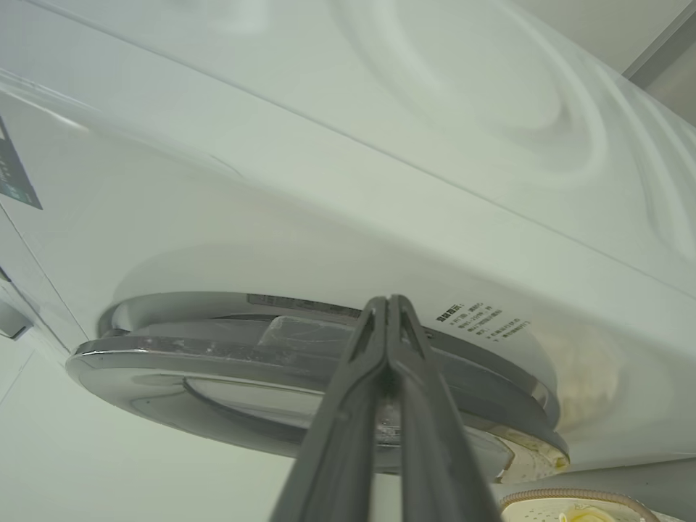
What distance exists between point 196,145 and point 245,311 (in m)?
0.101

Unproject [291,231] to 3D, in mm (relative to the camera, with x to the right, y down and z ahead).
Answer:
(-24, -13, 164)

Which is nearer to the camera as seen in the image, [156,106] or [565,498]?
[156,106]

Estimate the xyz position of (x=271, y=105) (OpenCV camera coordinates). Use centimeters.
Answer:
(-3.2, -6.6, 15.8)

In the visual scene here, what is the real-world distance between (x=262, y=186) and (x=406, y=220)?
62 millimetres

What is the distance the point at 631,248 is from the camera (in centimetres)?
22.1

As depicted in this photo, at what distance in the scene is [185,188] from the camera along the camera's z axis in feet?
0.513

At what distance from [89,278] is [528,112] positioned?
314 mm

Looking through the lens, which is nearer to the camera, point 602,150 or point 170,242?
point 170,242

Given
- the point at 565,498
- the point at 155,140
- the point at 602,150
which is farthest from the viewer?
the point at 565,498

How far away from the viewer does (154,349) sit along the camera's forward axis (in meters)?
0.191

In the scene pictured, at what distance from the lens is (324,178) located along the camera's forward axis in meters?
0.153

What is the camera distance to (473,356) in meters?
0.212

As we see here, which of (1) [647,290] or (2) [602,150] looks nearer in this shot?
(1) [647,290]

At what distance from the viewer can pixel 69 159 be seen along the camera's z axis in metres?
0.155

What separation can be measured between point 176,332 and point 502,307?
171 millimetres

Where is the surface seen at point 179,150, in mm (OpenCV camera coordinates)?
(-62, -41, 140)

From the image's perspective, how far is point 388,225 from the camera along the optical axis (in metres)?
0.155

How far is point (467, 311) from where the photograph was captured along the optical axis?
188mm

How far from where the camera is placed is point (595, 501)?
0.399m

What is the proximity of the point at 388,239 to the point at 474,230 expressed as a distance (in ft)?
0.156

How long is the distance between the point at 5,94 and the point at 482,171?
20.5cm

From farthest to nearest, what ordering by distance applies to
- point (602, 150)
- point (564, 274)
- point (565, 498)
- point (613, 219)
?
point (565, 498) → point (602, 150) → point (613, 219) → point (564, 274)
